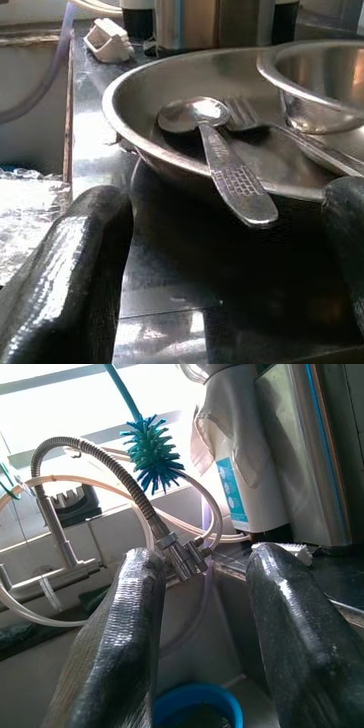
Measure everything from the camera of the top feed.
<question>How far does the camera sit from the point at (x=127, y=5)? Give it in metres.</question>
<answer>Around 0.429 metres.</answer>
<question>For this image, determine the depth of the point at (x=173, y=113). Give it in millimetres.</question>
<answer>Around 222 millimetres.</answer>
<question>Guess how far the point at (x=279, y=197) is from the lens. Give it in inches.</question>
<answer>Around 4.8 inches.</answer>
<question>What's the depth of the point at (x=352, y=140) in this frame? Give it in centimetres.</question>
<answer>Around 16.7 centimetres.</answer>
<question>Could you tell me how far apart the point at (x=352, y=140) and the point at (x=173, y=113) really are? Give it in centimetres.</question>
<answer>Around 9.5 centimetres.</answer>
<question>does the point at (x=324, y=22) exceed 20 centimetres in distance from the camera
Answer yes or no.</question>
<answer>Yes.</answer>
